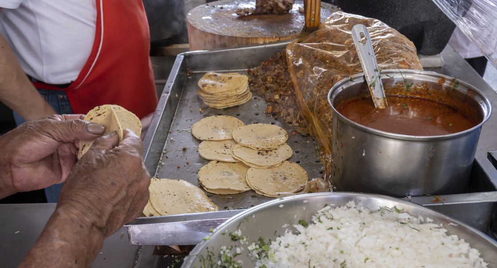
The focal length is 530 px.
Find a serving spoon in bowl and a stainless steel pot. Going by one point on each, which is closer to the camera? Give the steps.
Serving spoon in bowl: pixel (369, 64), depth ≈ 89.4 cm
Stainless steel pot: pixel (405, 152), depth ≈ 77.0 cm
Depths: 77.0 < 89.4
Closer to the camera: stainless steel pot
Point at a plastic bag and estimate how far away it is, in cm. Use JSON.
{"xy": [338, 65], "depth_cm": 117.2}
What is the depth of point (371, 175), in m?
0.817
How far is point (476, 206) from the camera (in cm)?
82.6
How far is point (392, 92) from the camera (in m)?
0.931
